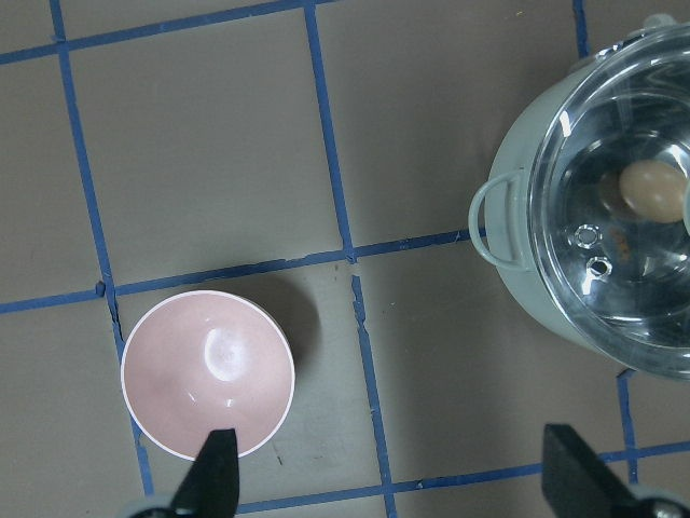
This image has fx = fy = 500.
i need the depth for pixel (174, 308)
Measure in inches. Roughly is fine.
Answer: 17 inches.
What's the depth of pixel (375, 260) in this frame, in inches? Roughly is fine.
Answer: 19 inches.
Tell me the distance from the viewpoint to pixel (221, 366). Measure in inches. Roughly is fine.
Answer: 19 inches.
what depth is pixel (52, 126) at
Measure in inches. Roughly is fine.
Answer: 19 inches.
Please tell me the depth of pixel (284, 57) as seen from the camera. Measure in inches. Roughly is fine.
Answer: 18 inches.
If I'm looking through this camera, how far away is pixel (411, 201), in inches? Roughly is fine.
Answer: 19 inches.
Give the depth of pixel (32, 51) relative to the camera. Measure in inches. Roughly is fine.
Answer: 19 inches.
